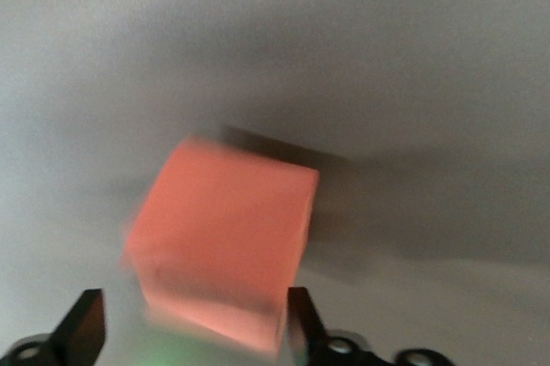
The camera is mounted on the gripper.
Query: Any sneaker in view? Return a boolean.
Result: False
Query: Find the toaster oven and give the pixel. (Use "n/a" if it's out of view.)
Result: n/a
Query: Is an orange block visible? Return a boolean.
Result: True
